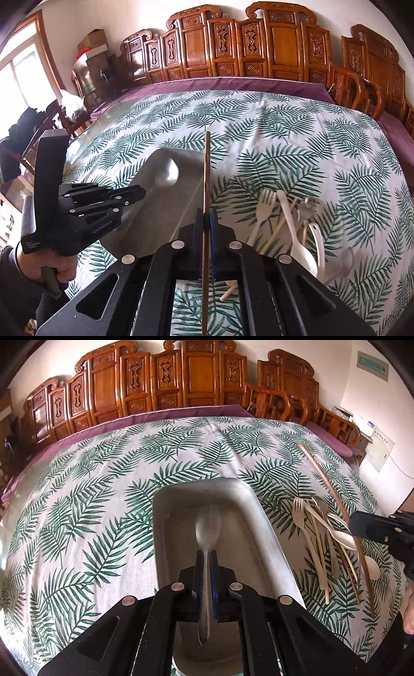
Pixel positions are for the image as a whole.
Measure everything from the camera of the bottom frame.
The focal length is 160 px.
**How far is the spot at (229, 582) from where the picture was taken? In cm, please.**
8.4 centimetres

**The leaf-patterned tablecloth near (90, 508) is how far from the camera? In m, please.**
0.229 metres

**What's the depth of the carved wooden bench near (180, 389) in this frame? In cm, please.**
83.9 centimetres

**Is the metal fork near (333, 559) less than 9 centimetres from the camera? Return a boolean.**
False

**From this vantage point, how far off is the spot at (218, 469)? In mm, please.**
297 millimetres

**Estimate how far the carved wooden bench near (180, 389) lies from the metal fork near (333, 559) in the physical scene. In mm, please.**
1212 millimetres

